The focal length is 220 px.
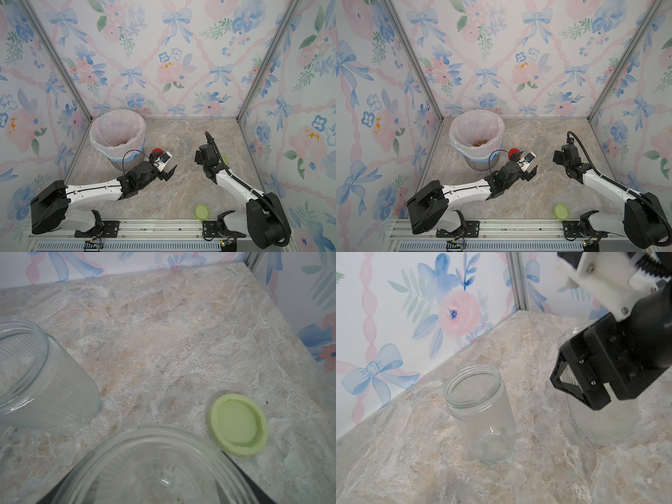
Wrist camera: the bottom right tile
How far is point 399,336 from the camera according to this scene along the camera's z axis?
540 mm

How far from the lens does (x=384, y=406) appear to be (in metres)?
0.521

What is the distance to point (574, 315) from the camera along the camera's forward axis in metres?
0.685

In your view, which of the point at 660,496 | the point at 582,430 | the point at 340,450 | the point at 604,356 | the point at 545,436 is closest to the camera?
the point at 604,356

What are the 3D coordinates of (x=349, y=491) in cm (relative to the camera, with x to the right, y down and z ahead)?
(-26.4, 18.0, 35.6)

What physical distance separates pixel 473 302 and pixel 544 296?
22.6 cm

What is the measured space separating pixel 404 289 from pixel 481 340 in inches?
8.91

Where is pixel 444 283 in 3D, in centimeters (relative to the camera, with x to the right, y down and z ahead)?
(-15.6, -22.9, 58.9)

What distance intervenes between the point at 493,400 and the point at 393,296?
402 millimetres

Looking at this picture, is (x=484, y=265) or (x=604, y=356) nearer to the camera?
(x=604, y=356)

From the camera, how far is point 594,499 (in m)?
0.269

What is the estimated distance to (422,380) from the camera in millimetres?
564

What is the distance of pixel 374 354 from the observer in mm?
511

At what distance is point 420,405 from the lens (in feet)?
1.592

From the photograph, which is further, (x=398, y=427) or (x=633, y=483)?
(x=398, y=427)

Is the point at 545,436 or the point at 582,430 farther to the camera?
the point at 545,436

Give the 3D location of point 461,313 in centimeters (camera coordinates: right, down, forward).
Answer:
(-12.3, -17.1, 64.6)

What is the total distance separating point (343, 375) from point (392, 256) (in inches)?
10.53

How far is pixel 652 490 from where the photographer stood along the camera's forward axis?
26.5 cm

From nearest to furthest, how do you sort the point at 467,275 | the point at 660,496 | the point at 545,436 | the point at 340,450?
the point at 660,496 → the point at 545,436 → the point at 340,450 → the point at 467,275

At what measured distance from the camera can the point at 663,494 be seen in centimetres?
25.9

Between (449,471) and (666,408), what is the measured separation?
1.135ft

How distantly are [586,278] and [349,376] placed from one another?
51.0cm
